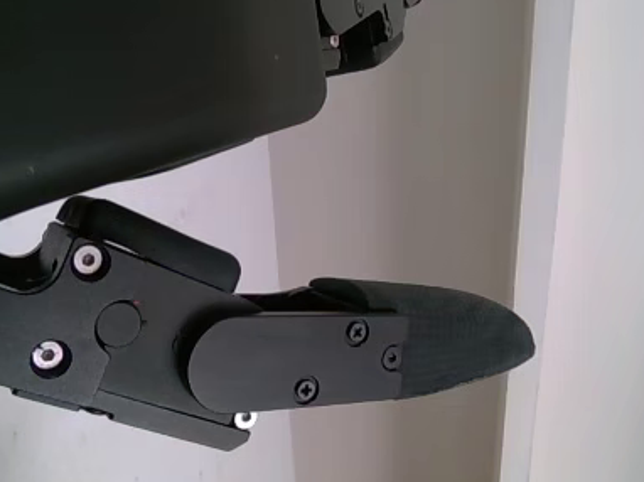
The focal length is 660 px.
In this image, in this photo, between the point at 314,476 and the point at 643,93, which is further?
the point at 314,476

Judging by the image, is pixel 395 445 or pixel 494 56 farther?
pixel 395 445

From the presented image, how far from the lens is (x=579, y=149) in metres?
0.485

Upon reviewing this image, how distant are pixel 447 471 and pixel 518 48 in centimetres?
38.4

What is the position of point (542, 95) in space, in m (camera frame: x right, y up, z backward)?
(0.143, 0.095, -0.448)

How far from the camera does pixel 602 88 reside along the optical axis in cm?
46.8

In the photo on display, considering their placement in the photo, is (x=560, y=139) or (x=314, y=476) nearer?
(x=560, y=139)

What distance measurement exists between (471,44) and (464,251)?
6.29 inches

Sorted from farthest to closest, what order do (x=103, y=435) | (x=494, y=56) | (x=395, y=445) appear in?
(x=395, y=445)
(x=494, y=56)
(x=103, y=435)

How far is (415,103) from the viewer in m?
0.513

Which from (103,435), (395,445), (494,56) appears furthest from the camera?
(395,445)

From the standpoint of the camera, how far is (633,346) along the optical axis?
52.6cm

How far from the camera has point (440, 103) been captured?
50.7cm

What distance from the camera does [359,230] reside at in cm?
56.4

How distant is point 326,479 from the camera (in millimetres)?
684

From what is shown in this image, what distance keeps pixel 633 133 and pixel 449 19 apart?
15.0cm

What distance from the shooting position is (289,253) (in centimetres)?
59.2

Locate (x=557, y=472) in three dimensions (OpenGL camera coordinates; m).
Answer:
(0.202, -0.200, -0.583)

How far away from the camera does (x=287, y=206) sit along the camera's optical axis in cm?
57.6

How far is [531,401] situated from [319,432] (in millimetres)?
227

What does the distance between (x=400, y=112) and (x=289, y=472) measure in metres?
0.401

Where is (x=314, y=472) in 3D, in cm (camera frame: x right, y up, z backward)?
(-0.9, -24.2, -68.6)
